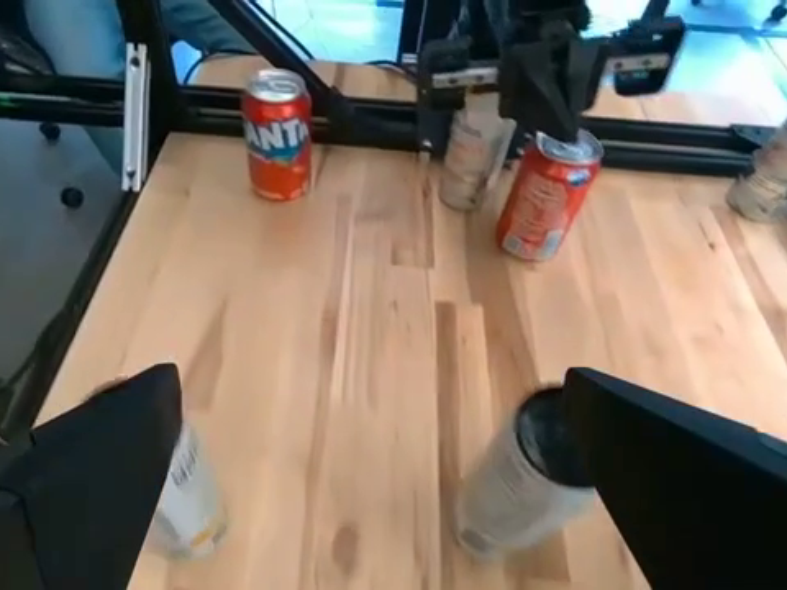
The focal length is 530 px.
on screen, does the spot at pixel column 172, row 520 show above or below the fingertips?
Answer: Below.
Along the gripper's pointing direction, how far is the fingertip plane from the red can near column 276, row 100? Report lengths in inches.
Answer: Roughly 16.4 inches.
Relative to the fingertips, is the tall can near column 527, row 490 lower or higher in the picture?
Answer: Lower.
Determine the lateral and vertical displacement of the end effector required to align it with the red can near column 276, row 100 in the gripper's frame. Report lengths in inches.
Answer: 2.6 inches to the left; 2.0 inches up.
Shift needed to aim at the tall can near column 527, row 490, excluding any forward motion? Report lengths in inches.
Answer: 3.3 inches to the right; 5.0 inches down.
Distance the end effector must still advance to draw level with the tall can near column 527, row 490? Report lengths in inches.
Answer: Roughly 4.5 inches.
